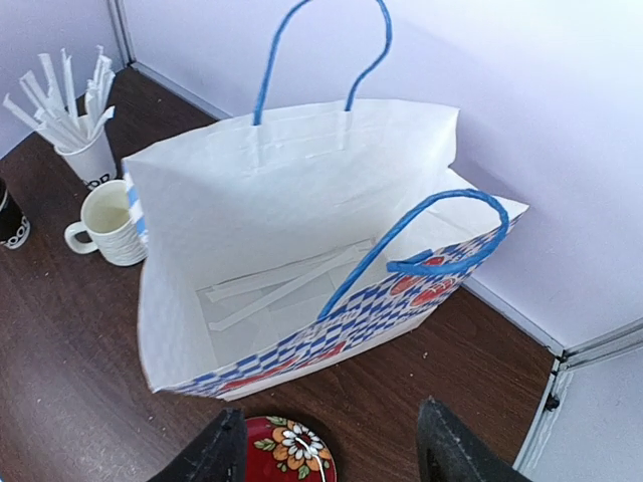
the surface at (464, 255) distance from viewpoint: 8.8 in.
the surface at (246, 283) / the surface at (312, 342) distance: 9.6 in.
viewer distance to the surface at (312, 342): 8.7 in.
